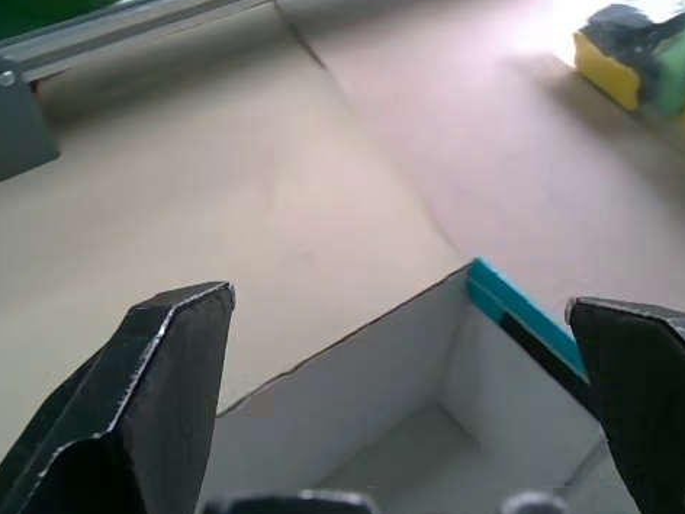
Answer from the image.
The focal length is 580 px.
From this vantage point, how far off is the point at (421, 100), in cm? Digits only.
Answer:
40.5
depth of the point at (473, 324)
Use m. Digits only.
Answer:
0.198
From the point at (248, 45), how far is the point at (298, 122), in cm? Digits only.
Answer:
10.4
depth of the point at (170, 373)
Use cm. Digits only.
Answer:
7.2
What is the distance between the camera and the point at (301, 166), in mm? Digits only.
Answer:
355
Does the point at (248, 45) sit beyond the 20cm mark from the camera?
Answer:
Yes
